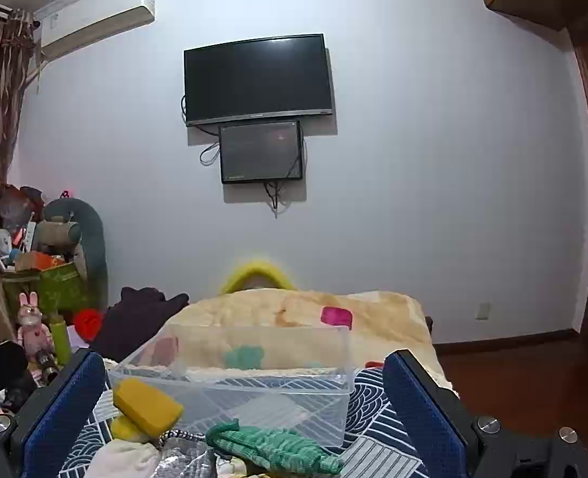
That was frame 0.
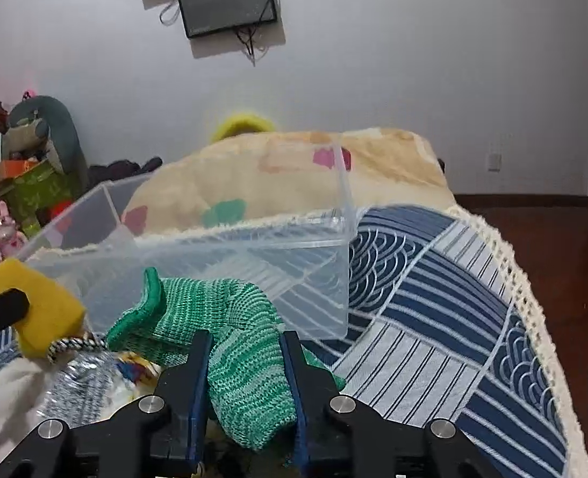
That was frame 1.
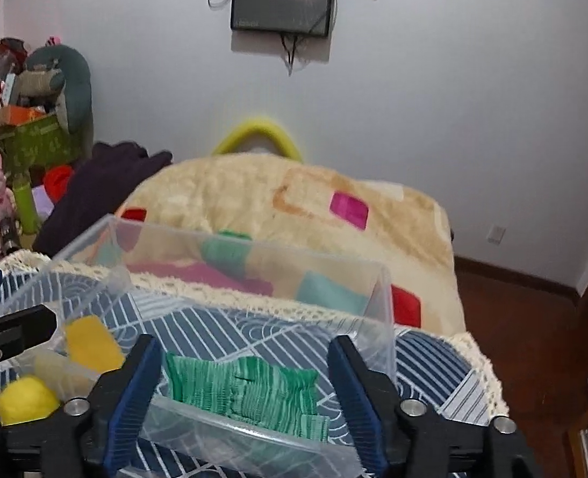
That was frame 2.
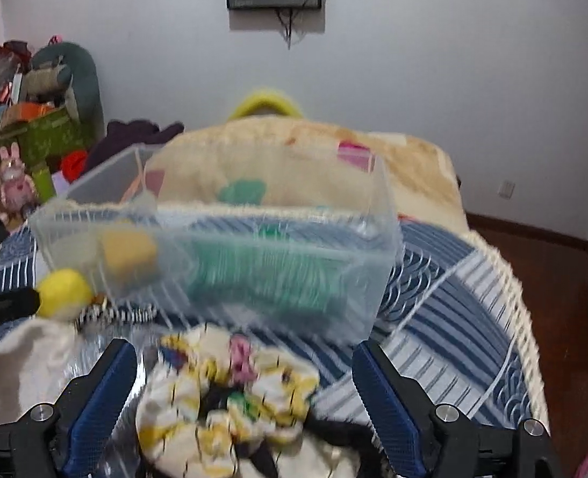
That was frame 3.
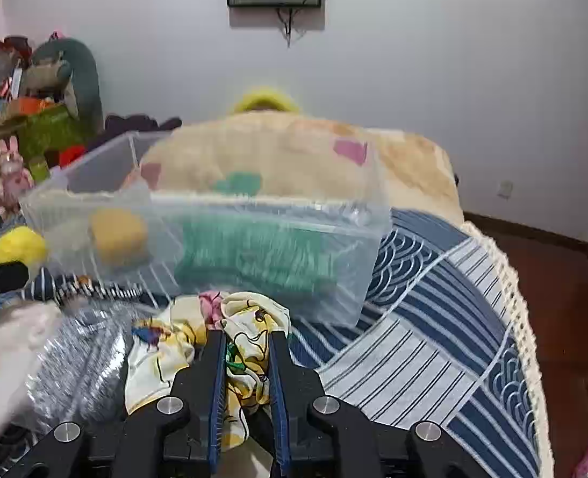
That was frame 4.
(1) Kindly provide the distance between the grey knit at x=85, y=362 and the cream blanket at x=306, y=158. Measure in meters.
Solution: 0.58
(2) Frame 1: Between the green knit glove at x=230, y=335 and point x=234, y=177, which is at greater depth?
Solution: point x=234, y=177
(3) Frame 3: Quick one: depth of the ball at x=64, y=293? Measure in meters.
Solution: 0.19
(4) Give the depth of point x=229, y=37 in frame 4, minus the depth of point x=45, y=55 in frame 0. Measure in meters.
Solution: -0.25
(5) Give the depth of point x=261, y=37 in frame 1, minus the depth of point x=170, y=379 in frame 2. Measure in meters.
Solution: 1.06
